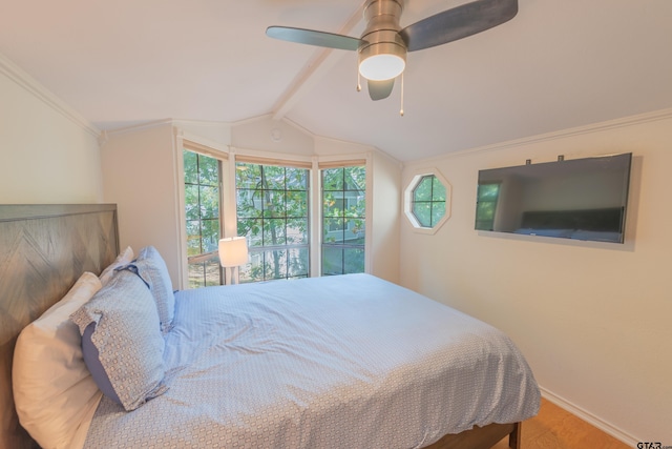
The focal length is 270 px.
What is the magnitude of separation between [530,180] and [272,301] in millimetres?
2150

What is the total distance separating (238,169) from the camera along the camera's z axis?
3158mm

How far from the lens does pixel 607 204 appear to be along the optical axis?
1.66m

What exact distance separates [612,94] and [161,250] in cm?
339

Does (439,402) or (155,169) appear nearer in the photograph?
(439,402)

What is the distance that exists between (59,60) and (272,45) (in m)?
1.03

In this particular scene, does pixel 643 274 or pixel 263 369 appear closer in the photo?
pixel 263 369

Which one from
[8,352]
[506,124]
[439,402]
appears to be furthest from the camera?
[506,124]

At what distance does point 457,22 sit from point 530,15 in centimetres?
49

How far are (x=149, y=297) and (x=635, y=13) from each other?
2.53 metres

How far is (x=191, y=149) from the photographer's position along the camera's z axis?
257 centimetres

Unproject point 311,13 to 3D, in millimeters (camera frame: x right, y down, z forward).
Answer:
(-131, -1117, 1421)

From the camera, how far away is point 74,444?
0.84 meters

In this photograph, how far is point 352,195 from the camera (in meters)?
3.55

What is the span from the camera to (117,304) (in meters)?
1.05

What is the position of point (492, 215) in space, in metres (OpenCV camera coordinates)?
(1.36, -0.08, 2.33)

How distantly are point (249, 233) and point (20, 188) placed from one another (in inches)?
85.0

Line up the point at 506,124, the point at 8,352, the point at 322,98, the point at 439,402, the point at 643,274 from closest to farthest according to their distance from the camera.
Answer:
the point at 8,352 → the point at 439,402 → the point at 643,274 → the point at 506,124 → the point at 322,98

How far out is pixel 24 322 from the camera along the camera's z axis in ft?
3.21

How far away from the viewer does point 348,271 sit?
368cm

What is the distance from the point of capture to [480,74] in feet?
5.57

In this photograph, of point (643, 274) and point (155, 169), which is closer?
point (643, 274)

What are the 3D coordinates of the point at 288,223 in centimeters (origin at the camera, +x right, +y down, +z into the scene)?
(-63, -1, 357)
